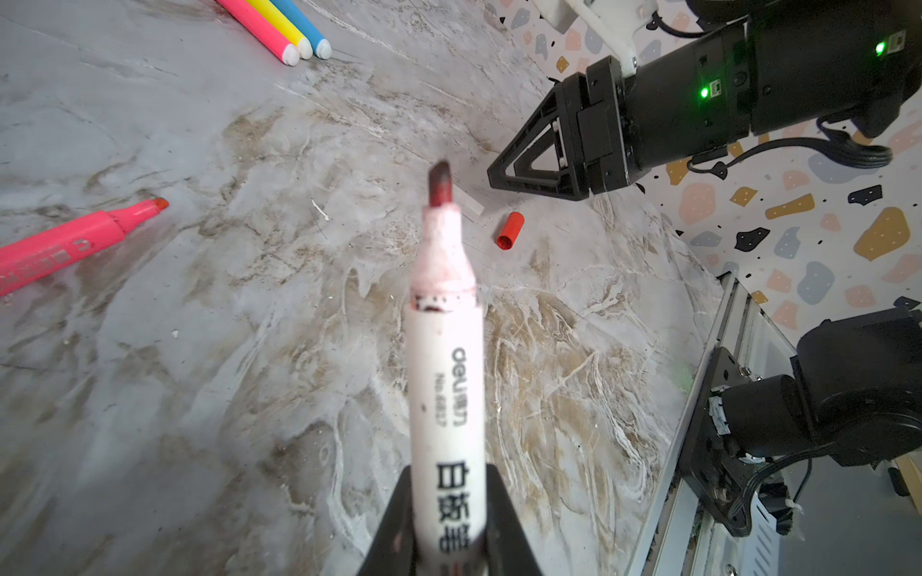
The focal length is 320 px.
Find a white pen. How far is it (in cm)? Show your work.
Position in the image: (444, 349)
Endpoints: (407, 369), (483, 368)
Size in the image = sqrt((483 - 407)^2 + (369 - 368)^2) = 76 px
Physical size ≈ 1.5 cm
Distance = focal length * physical size / size in the image = 320 * 1.5 / 76 = 6.3 cm
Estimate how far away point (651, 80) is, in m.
0.18
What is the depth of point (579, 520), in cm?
21.7
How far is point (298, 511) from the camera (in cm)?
15.2
